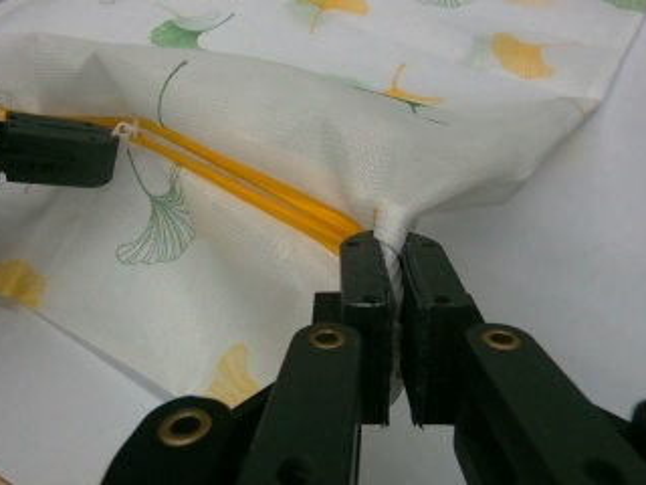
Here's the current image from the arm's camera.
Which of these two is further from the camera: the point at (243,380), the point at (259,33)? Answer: That would be the point at (259,33).
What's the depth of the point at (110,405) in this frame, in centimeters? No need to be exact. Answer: About 17 centimeters from the camera.
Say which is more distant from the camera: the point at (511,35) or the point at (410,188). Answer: Looks like the point at (511,35).
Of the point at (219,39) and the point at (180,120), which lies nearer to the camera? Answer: Should be the point at (180,120).
